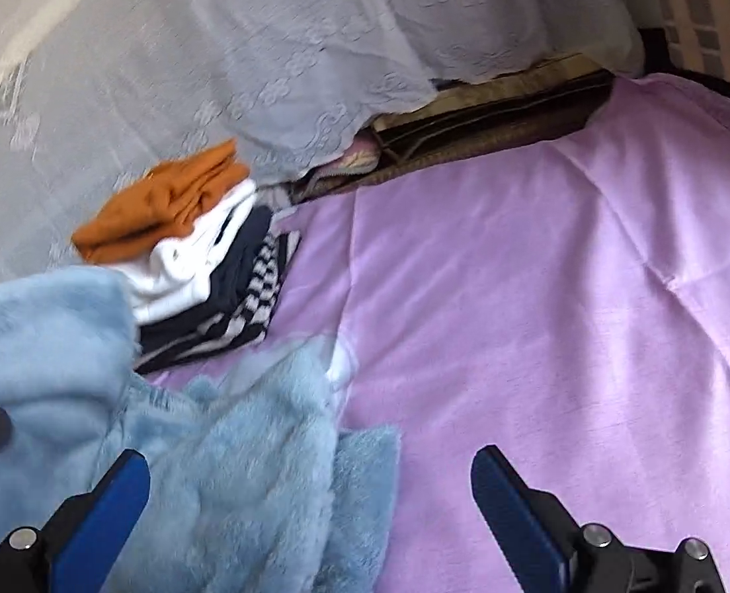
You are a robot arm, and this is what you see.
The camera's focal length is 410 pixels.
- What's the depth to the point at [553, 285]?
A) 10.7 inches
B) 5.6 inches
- A
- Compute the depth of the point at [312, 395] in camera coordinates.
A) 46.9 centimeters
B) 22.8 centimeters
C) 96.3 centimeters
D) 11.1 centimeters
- B
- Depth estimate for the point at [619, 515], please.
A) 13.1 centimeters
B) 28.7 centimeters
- A
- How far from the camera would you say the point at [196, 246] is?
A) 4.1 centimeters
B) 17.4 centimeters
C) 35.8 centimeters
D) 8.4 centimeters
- C
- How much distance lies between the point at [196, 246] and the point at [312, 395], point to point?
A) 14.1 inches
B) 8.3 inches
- B
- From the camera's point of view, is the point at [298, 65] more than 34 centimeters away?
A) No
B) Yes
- B
